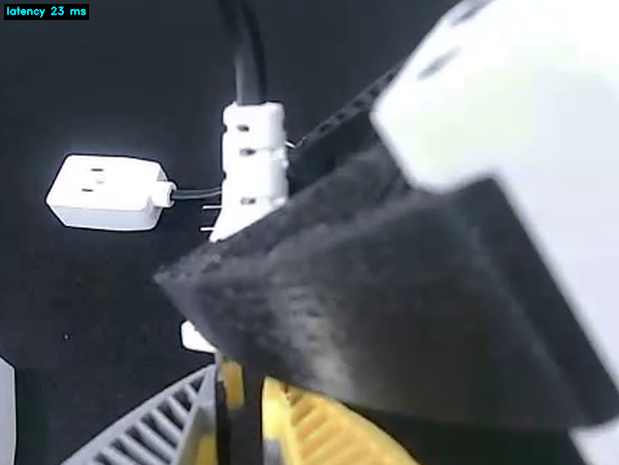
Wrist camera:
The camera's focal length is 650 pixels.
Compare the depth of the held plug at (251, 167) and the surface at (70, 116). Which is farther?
the surface at (70, 116)
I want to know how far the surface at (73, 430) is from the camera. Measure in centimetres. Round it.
around 24 cm
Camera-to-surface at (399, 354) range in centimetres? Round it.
around 8 cm
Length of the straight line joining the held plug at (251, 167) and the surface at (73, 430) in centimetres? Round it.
around 18 cm
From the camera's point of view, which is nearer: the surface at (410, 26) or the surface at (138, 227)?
the surface at (138, 227)
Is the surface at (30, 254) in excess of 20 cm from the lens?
yes
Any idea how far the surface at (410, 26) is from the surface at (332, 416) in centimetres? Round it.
around 27 cm
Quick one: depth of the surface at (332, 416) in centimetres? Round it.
around 11 cm
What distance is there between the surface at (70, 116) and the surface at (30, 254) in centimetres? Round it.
around 9 cm
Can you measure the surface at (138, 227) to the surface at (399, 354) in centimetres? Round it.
around 22 cm
